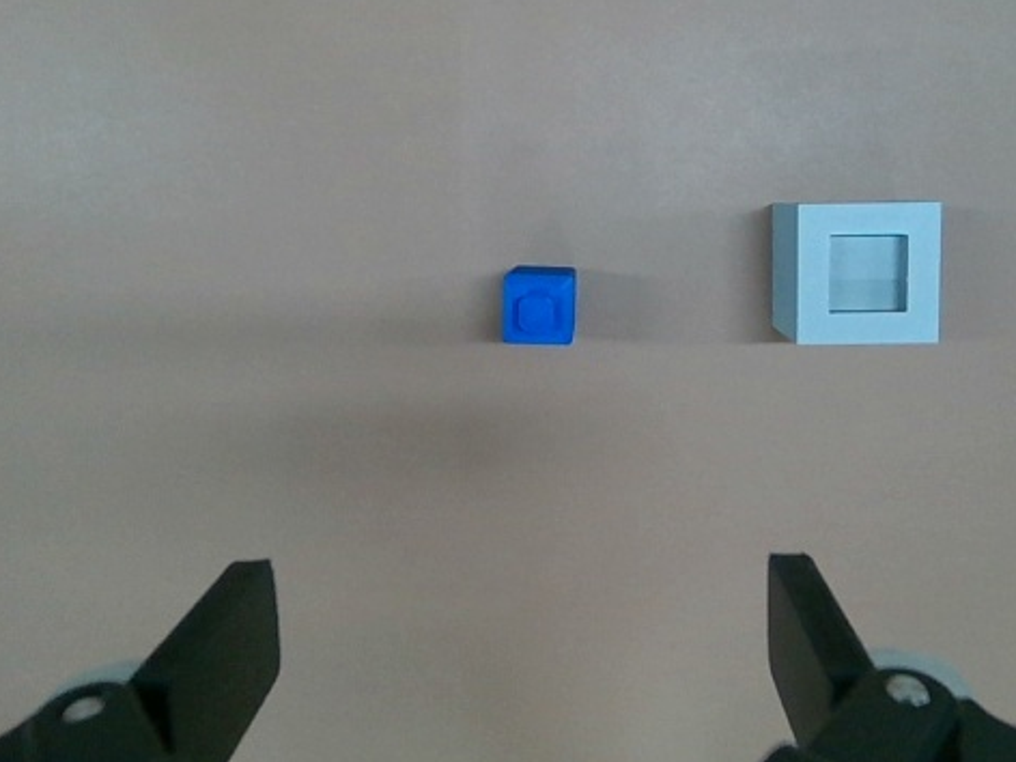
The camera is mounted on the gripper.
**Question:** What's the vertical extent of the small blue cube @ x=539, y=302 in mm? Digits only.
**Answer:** 73

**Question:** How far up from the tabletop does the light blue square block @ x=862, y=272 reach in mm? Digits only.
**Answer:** 80

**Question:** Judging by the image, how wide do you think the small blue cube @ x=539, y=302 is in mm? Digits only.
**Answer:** 46

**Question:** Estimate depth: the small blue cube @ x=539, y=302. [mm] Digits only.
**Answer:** 541

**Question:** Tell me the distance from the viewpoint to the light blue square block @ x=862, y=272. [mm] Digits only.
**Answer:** 534

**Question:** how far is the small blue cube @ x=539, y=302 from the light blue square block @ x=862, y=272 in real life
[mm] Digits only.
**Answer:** 209

